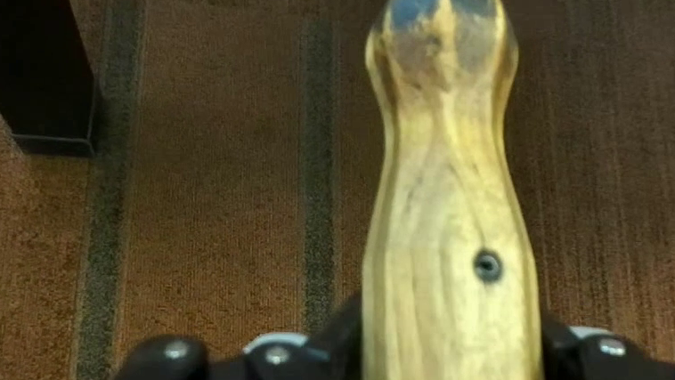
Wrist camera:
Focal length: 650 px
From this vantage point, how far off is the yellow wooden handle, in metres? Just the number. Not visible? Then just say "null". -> 0.130
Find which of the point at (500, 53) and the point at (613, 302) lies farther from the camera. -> point at (613, 302)
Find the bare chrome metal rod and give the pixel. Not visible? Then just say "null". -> null
